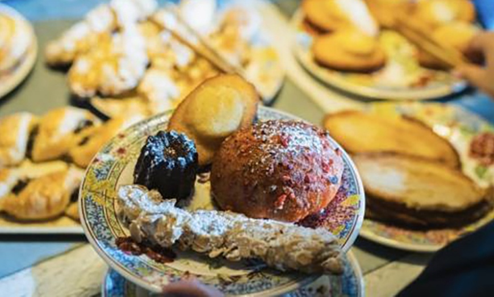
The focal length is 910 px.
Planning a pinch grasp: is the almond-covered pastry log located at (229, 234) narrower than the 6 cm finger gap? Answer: Yes.
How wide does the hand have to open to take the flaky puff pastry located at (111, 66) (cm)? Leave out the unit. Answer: 6.2
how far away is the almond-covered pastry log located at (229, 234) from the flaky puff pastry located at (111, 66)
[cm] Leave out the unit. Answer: 38.3
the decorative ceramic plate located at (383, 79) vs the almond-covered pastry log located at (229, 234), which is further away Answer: decorative ceramic plate
